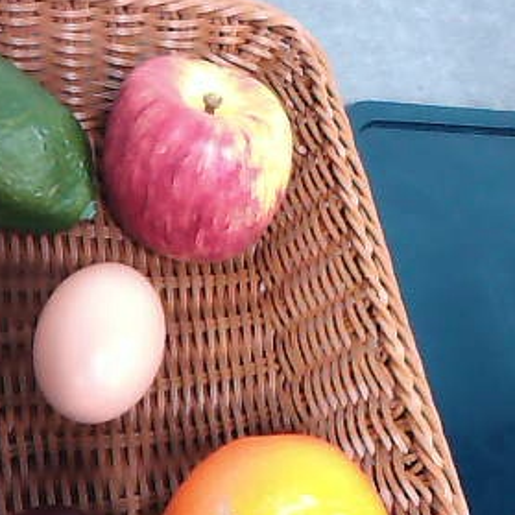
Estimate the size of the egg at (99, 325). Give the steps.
True size ≈ 5.6 cm
Edges: (99, 264), (99, 421)
Apparent size = 421 - 264 = 157 px
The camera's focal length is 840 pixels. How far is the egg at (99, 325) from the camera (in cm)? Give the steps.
Distance from the camera = focal length × true size / apparent size = 840 × 5.6 / 157 = 30.0 cm
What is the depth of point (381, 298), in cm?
32.5
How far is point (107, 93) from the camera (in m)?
0.361
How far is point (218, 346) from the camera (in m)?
0.348
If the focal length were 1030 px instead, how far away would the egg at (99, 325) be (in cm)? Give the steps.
Distance from the camera = focal length × true size / apparent size = 1030 × 5.6 / 157 = 36.7 cm
